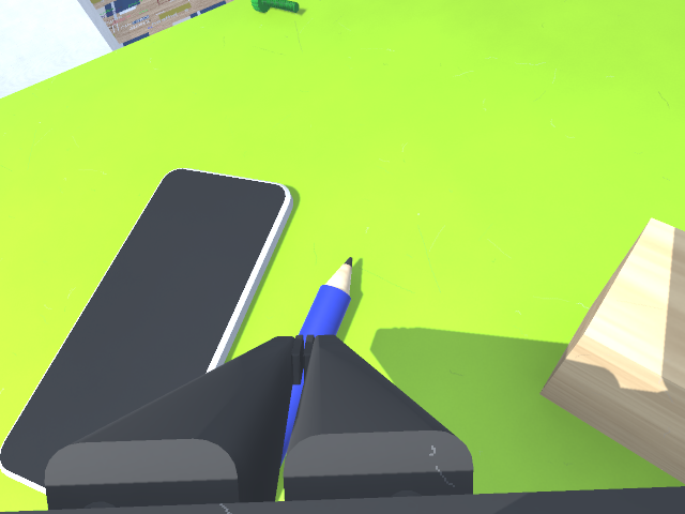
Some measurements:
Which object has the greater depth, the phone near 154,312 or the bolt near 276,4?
It would be the bolt.
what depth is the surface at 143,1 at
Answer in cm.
Its depth is about 218.2 cm.
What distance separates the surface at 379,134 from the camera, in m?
About 0.241 m.
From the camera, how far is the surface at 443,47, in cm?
Estimated at 26.4 cm.
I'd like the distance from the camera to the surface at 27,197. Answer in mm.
Roughly 267 mm.
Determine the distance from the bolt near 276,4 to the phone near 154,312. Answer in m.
The distance is about 0.211 m.
